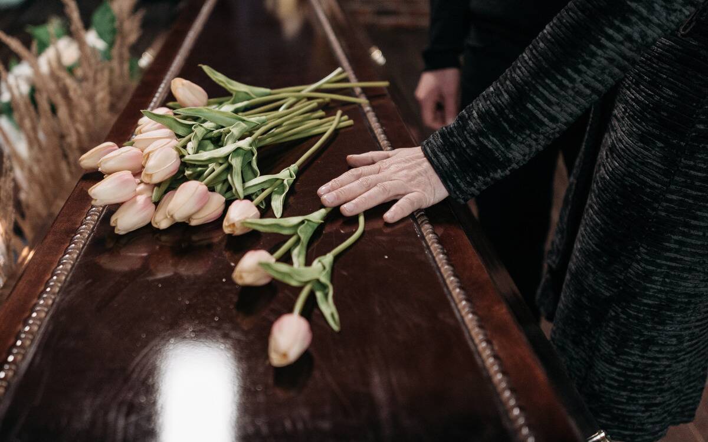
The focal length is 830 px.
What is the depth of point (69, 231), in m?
0.96
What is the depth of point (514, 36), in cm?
141.1
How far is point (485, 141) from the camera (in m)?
0.97
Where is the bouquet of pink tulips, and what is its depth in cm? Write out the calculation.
Location: (213, 152)
Edges: (94, 199), (385, 82)
Span in the image = sqrt((385 - 94)^2 + (199 - 82)^2) = 314 px
Actual span: about 38.0 cm
Distance from the camera = focal length * actual span / span in the image = 830 * 38.0 / 314 = 100.4 cm
